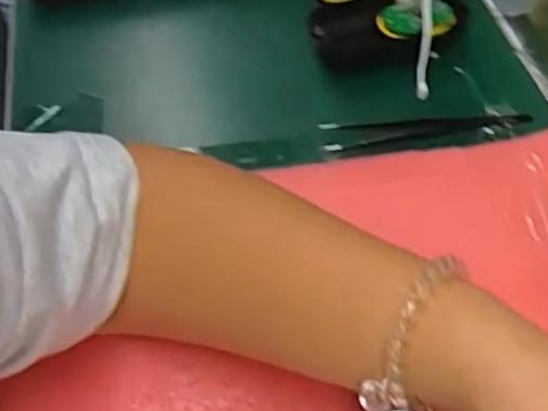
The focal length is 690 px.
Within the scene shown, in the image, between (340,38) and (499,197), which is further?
(340,38)

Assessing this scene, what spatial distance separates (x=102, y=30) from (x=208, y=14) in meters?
0.084

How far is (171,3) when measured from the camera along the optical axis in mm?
532

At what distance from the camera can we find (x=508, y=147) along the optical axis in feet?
1.353

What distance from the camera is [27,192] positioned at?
271 millimetres

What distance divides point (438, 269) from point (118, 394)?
0.539 feet

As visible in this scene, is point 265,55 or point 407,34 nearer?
point 407,34

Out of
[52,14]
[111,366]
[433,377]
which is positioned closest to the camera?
[433,377]

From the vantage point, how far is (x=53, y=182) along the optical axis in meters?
0.279

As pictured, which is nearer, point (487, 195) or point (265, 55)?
point (487, 195)

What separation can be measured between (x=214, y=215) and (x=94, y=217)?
0.167 feet

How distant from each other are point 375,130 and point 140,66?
0.230m

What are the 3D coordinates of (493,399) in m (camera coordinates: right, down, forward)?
(0.073, 0.064, 0.229)

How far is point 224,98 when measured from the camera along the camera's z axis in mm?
589

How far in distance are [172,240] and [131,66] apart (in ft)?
0.950

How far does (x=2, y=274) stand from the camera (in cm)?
26.9

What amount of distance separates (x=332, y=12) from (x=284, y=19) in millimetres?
56

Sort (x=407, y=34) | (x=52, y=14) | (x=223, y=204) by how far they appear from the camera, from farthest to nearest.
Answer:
(x=52, y=14)
(x=407, y=34)
(x=223, y=204)

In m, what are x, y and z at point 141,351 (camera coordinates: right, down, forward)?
(-0.062, 0.069, 0.345)

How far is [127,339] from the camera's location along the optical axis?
1.137 feet

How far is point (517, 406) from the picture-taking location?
0.739ft

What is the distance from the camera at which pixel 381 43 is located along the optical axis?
1.569 feet

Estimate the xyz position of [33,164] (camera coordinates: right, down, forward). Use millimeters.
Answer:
(-95, -17, 283)
